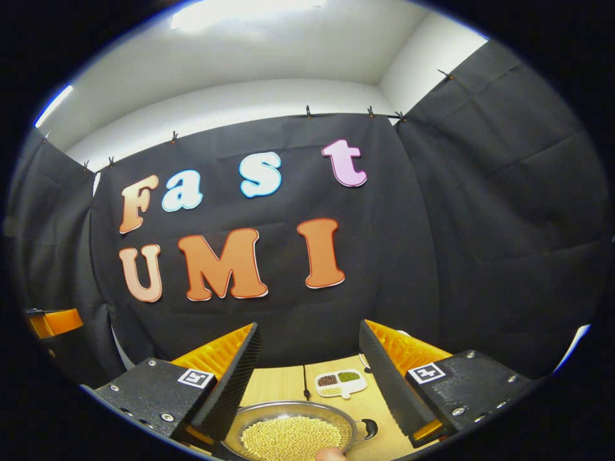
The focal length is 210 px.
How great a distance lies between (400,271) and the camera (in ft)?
2.717

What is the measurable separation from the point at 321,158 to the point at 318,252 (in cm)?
49.4

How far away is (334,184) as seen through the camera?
0.884m

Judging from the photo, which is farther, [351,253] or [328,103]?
[328,103]

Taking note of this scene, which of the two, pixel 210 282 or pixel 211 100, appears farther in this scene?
pixel 211 100

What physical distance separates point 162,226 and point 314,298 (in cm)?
76.4

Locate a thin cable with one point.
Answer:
(304, 381)

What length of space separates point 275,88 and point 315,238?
122.1cm

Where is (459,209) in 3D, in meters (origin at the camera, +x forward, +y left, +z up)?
(0.724, -0.679, 0.114)

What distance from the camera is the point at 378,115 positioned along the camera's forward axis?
3.416ft

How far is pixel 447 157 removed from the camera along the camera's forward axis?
0.762m

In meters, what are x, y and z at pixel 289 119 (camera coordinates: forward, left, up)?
(0.949, 0.097, 0.683)

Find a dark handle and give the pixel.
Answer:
[369, 428]

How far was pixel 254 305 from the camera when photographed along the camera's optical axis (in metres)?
0.742

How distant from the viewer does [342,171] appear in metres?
0.894

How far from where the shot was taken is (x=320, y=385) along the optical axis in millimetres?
480

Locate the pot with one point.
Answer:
(290,436)

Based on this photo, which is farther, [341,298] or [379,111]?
[379,111]

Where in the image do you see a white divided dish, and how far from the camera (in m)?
[341, 382], 0.477 m

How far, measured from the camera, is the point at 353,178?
2.930 ft

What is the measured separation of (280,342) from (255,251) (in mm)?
447
